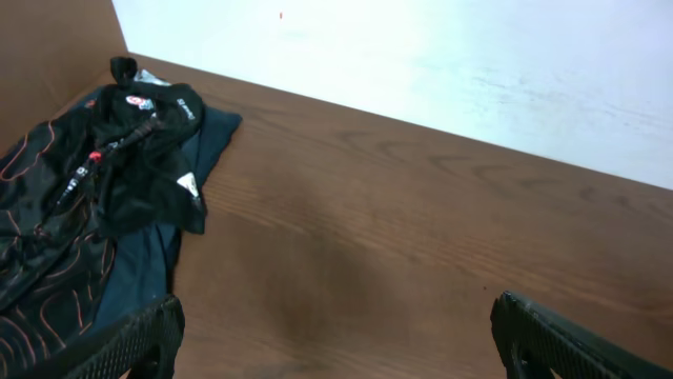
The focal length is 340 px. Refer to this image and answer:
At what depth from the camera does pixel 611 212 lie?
0.705 meters

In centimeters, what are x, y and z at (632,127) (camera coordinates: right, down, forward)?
(59.8, -12.6, 68.9)

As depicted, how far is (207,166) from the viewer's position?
0.587 metres

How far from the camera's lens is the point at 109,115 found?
58.3 cm

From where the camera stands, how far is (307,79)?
0.750 m

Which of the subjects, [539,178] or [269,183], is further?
[539,178]

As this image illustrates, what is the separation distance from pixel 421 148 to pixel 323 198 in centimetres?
26.0

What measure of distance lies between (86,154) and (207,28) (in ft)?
1.147

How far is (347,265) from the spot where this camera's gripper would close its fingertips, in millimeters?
444

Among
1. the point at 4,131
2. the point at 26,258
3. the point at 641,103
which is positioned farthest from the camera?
the point at 641,103

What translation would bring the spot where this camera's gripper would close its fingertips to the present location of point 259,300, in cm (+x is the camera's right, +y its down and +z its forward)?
(-11.1, 12.1, 38.0)

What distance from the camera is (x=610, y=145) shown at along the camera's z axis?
2.391ft

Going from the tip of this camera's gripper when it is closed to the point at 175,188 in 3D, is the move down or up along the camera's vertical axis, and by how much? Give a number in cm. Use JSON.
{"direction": "up", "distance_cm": 3.4}

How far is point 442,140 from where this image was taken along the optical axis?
2.496 ft

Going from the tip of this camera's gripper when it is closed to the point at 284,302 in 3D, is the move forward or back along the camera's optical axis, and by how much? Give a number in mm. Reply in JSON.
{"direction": "forward", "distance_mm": 384}

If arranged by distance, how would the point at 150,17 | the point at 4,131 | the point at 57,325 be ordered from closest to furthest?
the point at 57,325 < the point at 4,131 < the point at 150,17

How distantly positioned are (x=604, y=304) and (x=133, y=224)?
745 mm

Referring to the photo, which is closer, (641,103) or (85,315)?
(85,315)

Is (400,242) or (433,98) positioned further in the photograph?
(433,98)

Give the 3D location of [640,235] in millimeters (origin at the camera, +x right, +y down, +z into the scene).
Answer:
(605, 92, 677)

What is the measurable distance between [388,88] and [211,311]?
1.778 ft

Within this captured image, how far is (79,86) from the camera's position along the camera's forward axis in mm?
672

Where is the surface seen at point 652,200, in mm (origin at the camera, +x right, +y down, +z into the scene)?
(694, 25, 749)

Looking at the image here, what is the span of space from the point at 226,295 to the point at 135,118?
350 millimetres

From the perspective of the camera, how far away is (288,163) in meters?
0.644

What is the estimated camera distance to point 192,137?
58.8 cm

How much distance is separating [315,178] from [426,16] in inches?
13.89
